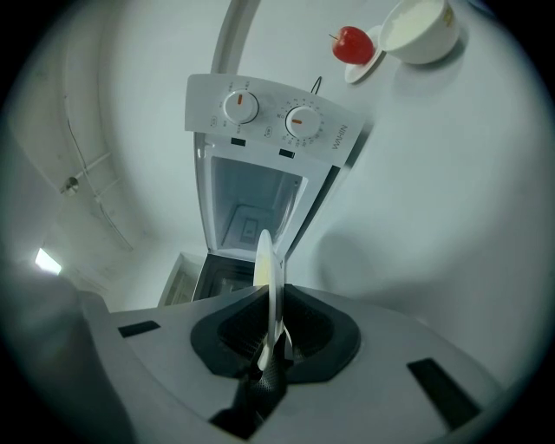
Find the depth of the surface at (255, 156). In cm, please. Leave out the unit.
Answer: 20.3
is the surface at (365, 290) more distant from the lens than the surface at (230, 240)
Answer: No
Which one's nearer, the surface at (362, 123) or the surface at (231, 304)?
Answer: surface at (231, 304)
Please determine how far apart the surface at (365, 290) and the surface at (230, 240) are. In cm, please. Leave out the unit.
Answer: 39.7
Estimate the camera's range to the surface at (360, 274). In cm, please. Leave out the unit.
Answer: 13.3
Tell me if the surface at (187, 276) is beyond 700 cm from the camera.
Answer: No
Judging from the image, how far is the surface at (360, 274) from the surface at (187, 276) in cm? Leave out the unit.
Answer: 436.2
